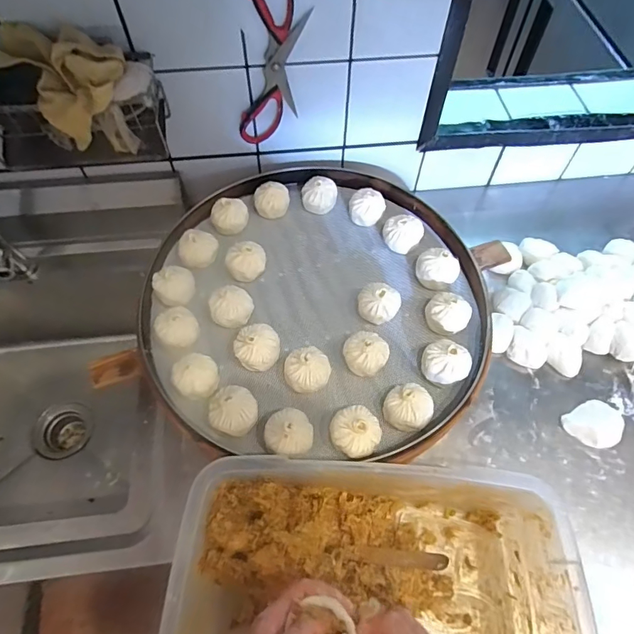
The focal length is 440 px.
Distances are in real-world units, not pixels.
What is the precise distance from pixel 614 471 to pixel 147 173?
86.0cm

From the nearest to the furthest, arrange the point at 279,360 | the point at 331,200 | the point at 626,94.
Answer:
the point at 279,360
the point at 331,200
the point at 626,94

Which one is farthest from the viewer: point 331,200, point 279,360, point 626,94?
point 626,94

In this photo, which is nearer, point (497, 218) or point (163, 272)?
point (163, 272)

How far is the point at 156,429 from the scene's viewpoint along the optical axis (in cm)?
65.6

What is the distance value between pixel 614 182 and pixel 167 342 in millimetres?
911

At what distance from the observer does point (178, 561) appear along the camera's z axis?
0.441 m

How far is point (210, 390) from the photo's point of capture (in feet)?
1.898

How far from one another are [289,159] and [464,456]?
56.6 cm

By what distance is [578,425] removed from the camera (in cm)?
63.2

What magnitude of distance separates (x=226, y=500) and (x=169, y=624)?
4.78 inches

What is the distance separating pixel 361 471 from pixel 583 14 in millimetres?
1462

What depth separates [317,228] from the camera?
0.738 m

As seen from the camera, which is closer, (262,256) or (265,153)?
(262,256)

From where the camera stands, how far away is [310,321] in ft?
2.150

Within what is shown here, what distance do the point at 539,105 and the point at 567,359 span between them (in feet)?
1.578

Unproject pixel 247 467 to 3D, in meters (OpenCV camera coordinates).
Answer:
(-0.077, 0.166, 0.485)

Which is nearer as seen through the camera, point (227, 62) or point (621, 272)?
point (227, 62)

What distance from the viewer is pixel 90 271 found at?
2.883ft

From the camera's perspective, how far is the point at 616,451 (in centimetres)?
61.7

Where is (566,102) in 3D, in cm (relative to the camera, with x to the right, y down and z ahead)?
(46.6, -40.1, 81.9)

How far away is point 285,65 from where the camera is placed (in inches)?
24.46

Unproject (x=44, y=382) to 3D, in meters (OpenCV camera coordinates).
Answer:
(-0.579, 0.139, 0.934)
